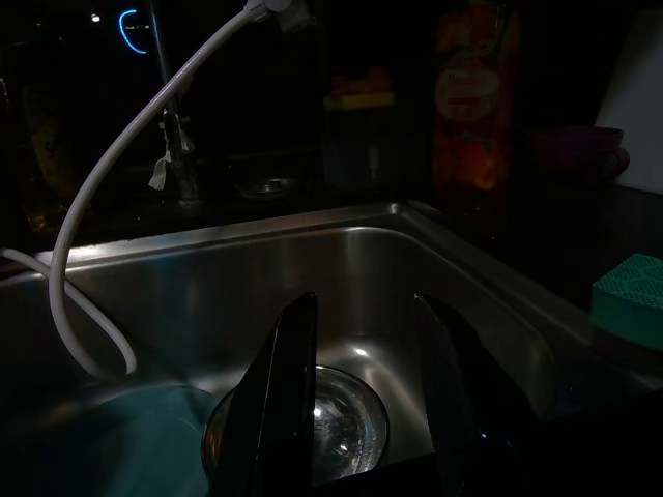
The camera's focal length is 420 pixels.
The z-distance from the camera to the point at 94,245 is 489 mm.
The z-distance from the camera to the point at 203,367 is 535 mm.
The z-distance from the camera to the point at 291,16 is 394 mm.
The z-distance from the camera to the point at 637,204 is 444 mm.
